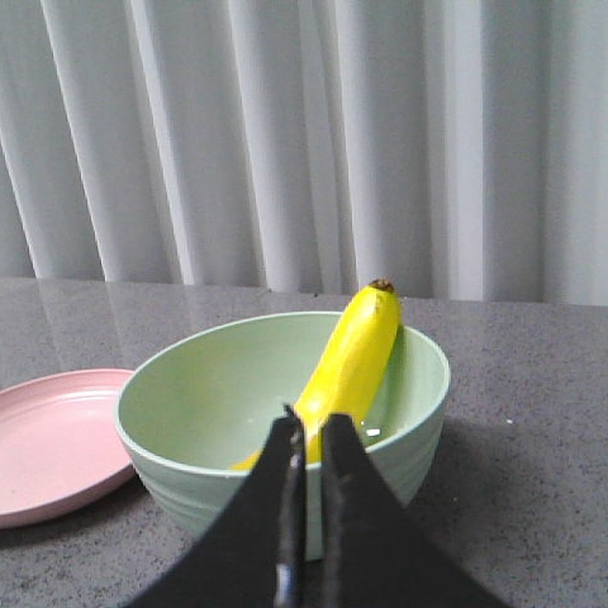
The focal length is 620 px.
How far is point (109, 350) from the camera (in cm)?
68.7
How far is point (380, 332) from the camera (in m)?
0.404
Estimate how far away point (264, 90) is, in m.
0.729
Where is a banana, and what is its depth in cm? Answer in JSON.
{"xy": [346, 376], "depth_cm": 39.8}
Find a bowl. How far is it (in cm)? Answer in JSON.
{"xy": [200, 405], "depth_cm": 43.6}
